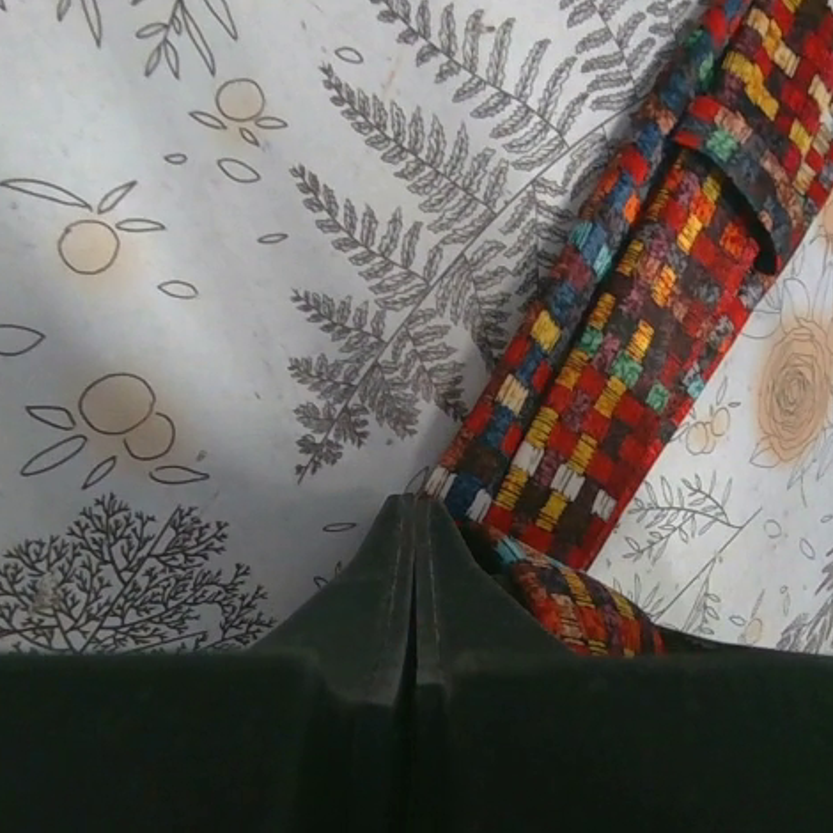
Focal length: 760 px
Report fingertip-to-red-orange patchwork fabric necktie seen at x=754, y=114 range. 13 cm
